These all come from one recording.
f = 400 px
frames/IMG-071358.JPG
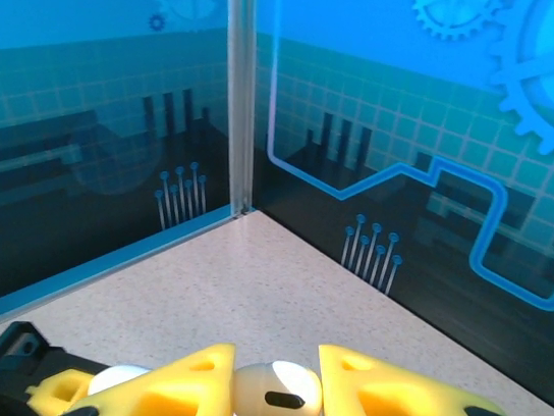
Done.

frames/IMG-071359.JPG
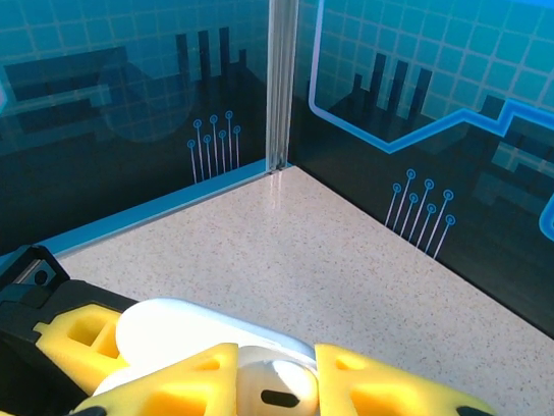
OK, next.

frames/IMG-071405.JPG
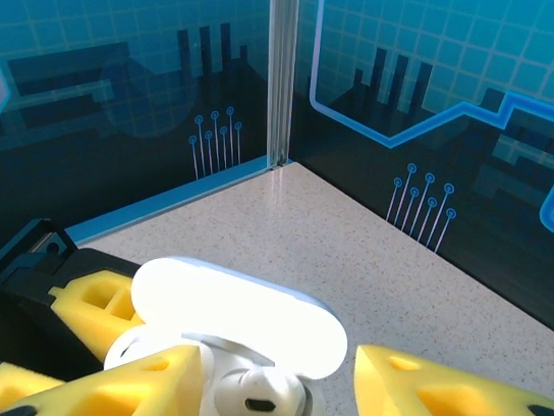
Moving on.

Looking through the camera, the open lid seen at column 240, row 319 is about 10.5 centimeters away.
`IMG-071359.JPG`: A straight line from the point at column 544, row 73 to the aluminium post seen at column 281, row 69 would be 48.2 centimeters long.
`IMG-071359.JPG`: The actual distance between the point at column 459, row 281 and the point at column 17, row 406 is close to 65.9 centimeters.
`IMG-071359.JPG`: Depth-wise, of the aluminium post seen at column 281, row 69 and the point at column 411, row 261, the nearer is the point at column 411, row 261.
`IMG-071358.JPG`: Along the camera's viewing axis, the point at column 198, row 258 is 82.3 centimeters out.
